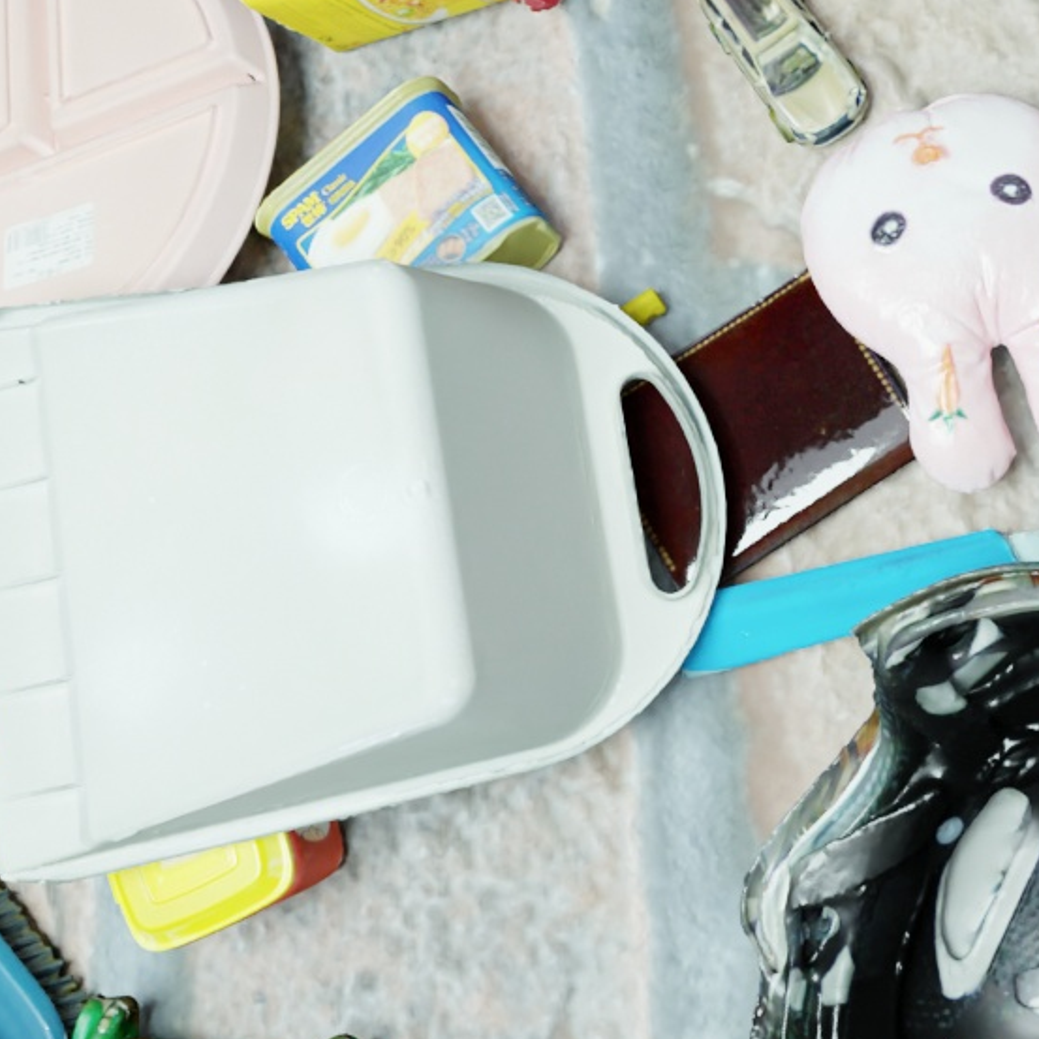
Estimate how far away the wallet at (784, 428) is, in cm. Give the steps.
Edge pixels: (648, 532), (892, 369)
Physical size ≈ 12.1 cm
Size in pixels = √((892 - 648)² + (532 - 369)²) = 293 px
Focal length ≈ 1720 px
Depth = focal length · physical size / size in pixels = 1720 · 12.1 / 293 = 71.0 cm
